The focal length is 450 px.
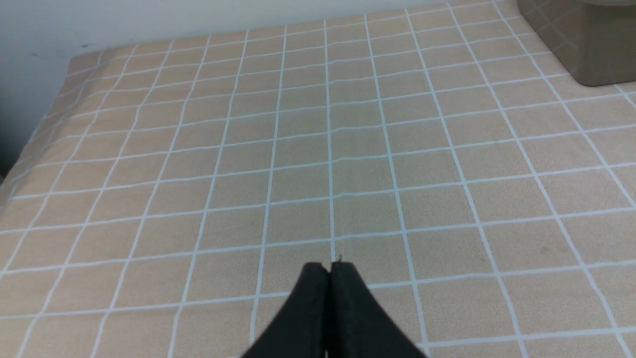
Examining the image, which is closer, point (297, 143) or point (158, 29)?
point (297, 143)

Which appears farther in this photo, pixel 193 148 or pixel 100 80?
pixel 100 80

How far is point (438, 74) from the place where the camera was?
1.383 ft

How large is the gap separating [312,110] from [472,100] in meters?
0.140

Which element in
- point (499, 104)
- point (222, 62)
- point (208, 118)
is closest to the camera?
point (499, 104)

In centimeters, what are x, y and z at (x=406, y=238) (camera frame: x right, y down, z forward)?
(5.6, 3.5, 29.1)

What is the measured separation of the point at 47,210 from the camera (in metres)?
0.363

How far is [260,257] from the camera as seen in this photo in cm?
29.8

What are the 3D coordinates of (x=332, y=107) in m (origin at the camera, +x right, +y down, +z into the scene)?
(0.011, -0.070, 0.409)

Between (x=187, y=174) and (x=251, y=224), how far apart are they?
88 mm

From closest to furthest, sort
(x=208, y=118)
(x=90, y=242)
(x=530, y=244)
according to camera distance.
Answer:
(x=530, y=244)
(x=90, y=242)
(x=208, y=118)

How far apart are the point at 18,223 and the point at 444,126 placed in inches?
13.75

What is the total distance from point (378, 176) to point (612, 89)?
0.691 ft

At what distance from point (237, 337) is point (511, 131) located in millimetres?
252

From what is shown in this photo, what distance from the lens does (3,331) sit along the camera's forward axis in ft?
0.933

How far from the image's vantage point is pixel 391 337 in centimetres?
8.0

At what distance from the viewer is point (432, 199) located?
12.30 inches

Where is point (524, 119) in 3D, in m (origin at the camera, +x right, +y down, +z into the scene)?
(0.162, -0.052, 0.358)

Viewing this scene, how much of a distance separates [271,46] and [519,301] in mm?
381

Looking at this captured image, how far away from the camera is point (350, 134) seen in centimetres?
37.7

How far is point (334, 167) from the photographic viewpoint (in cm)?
35.0

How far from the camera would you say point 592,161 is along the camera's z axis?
0.316m

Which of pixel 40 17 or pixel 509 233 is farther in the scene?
pixel 40 17
